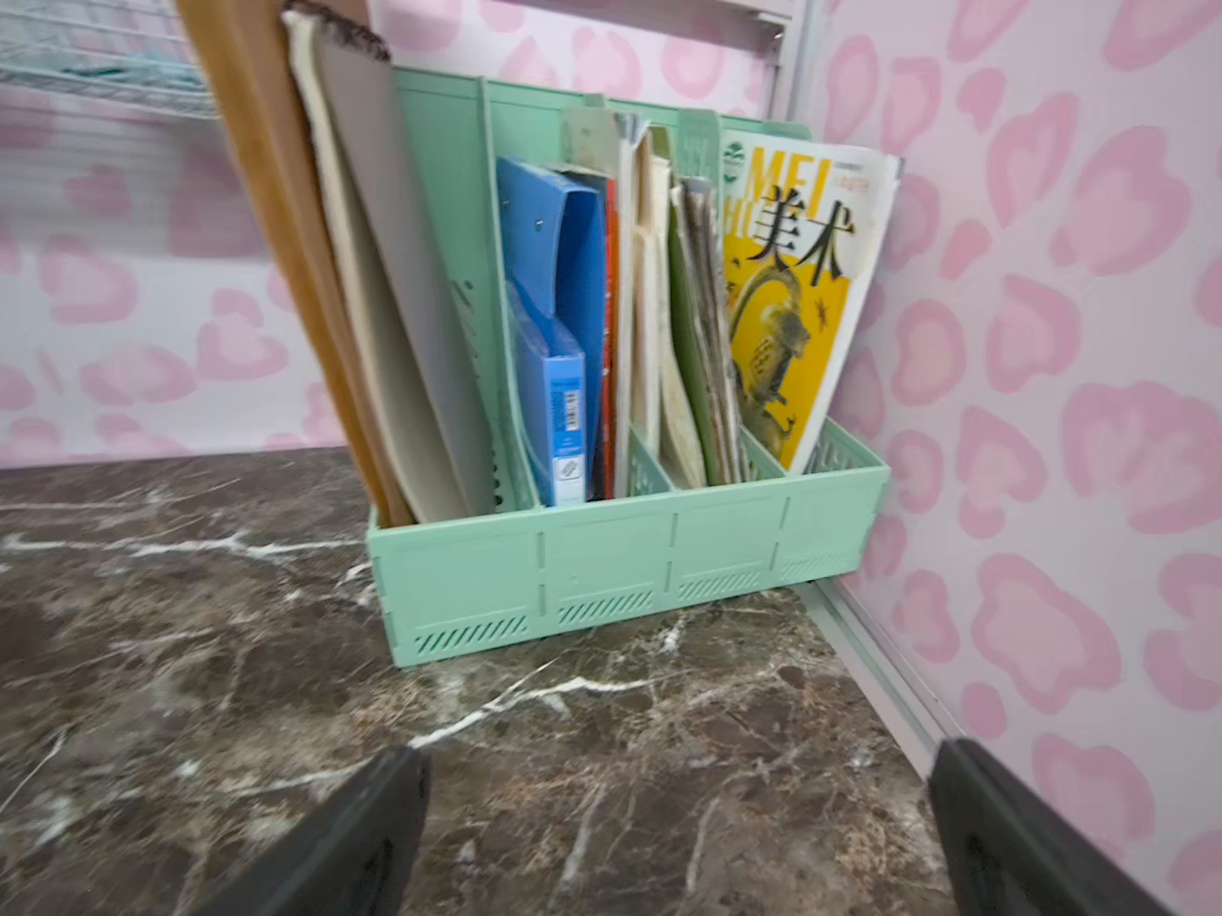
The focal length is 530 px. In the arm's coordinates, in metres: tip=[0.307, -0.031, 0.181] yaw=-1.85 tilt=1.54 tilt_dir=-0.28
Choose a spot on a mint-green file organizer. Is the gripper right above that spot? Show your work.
Mint-green file organizer: pixel (626, 563)
Spot straight below the gripper: below the image
Offset right in the image ≈ -0.022 m
Offset up in the image ≈ 0.201 m
Image right, in the arm's axes = (cos(yaw), sin(yaw)) = (cos(-1.85), sin(-1.85)) = (-0.276, -0.961)
Image up, in the arm's axes = (-sin(yaw), cos(yaw)) = (0.961, -0.276)
Move = offset right × image right + offset up × image up = -0.022 × (-0.276, -0.961) + 0.201 × (0.961, -0.276) = (0.199, -0.034) m
Target = tip + move = (0.307, -0.031) + (0.199, -0.034) = (0.506, -0.065) m
Distance to move = √(0.199² + (-0.034)²) = 0.202 m
Lined up (within 0.02 m)? 0.202 ≥ 0.02, so no
